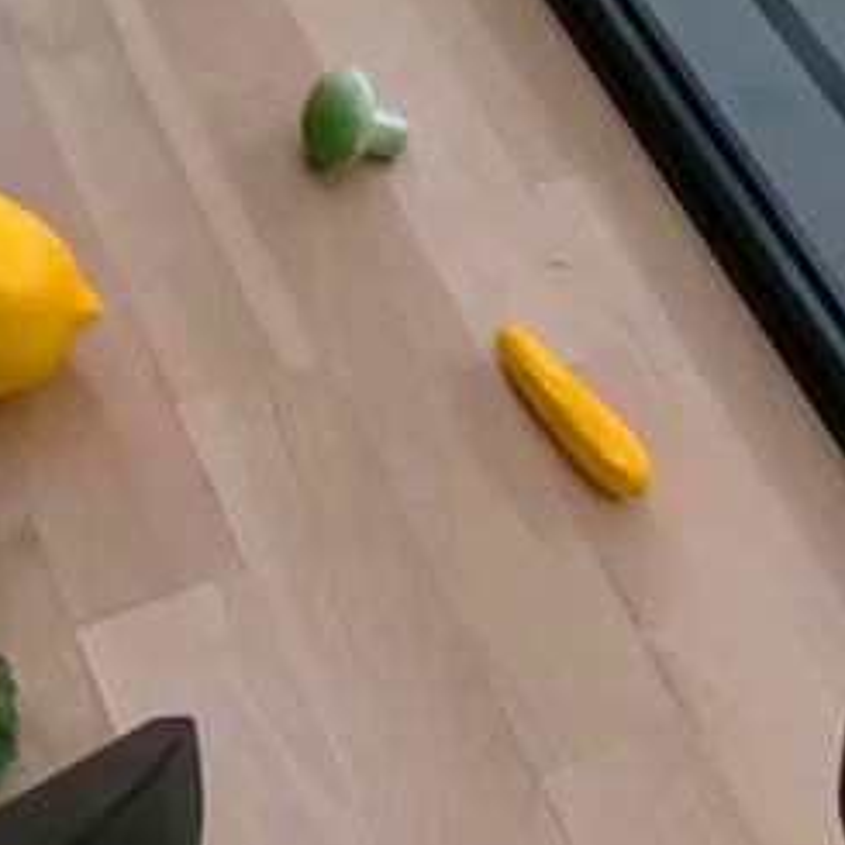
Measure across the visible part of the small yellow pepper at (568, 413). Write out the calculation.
Actual size ~ 6.6 cm
Edge pixels: (493, 338), (647, 492)
Size in the image = sqrt((647 - 493)**2 + (492 - 338)**2) = 218 px
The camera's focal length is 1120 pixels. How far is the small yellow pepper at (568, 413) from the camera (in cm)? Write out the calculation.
Distance from the camera = focal length * actual size / size in the image = 1120 * 6.6 / 218 = 33.9 cm
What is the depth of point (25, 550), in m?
0.283
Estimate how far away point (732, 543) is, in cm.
33.5
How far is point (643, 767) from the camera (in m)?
0.300
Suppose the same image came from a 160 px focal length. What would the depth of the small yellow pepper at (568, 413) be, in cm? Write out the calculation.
Distance from the camera = focal length * actual size / size in the image = 160 * 6.6 / 218 = 4.8 cm
